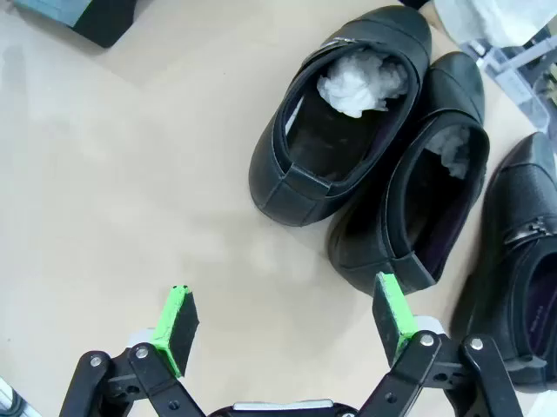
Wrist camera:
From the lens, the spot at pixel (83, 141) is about 233 mm away.
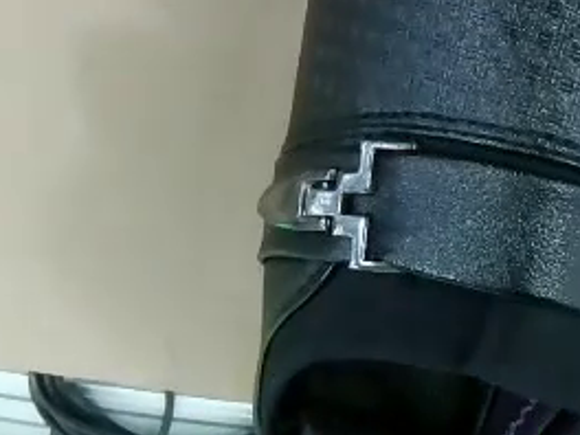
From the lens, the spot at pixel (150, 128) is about 226 mm away.
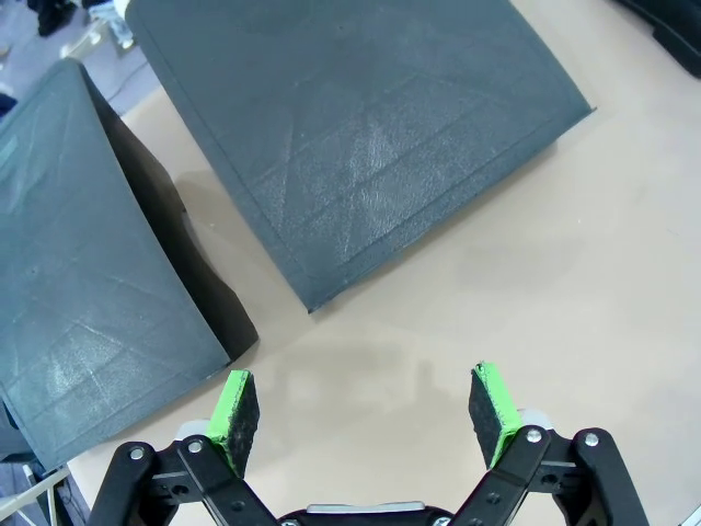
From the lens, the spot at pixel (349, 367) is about 258 mm away.
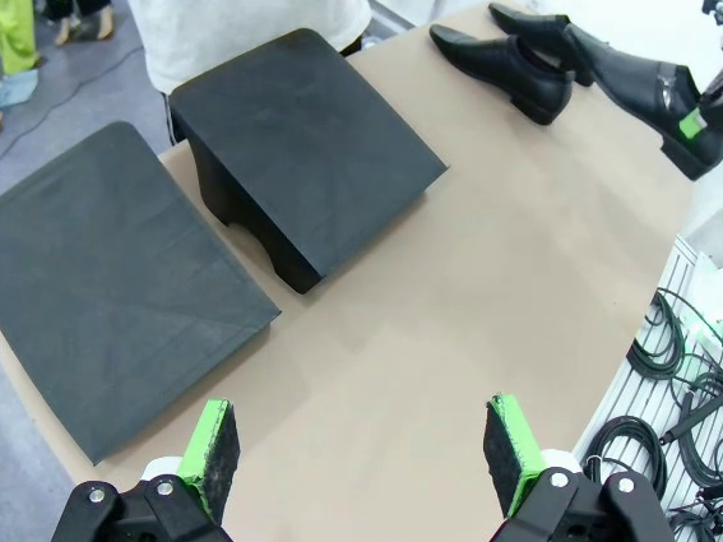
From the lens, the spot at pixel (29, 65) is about 1711 mm away.
